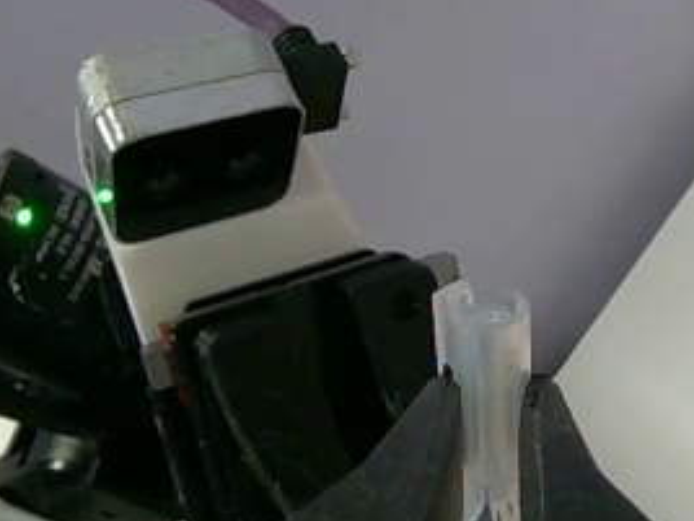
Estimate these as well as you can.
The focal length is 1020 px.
Could you figure out which of point (154, 314) and point (659, 348) is farther away? Tell me briefly.

Comparing point (659, 348) and point (154, 314), the more distant object is point (659, 348).

Point (278, 208) further away than point (464, 107)? True or false?

false

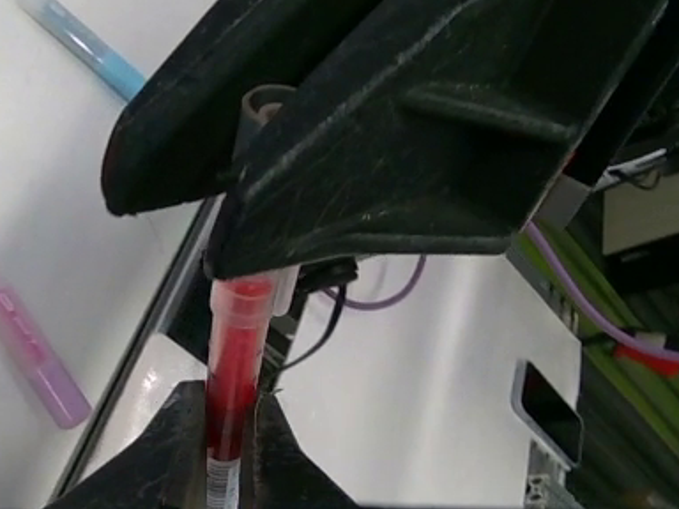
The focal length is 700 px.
Could you figure out which of point (662, 472) and point (52, 147) is farther away? Tell me briefly.

Comparing point (52, 147) and point (662, 472), the more distant object is point (662, 472).

Point (260, 4) further away than point (16, 430)? True or false?

false

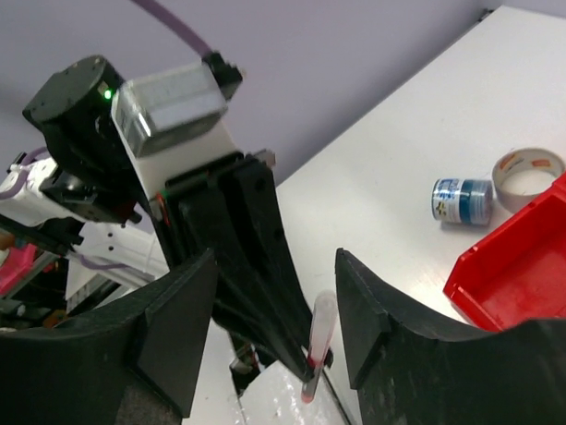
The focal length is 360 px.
Could you figure out which of point (267, 300) and point (44, 266) is farther away? Tell me briefly.

Comparing point (44, 266) and point (267, 300), the more distant object is point (44, 266).

Point (442, 236) further away than point (311, 89)? True or false?

false

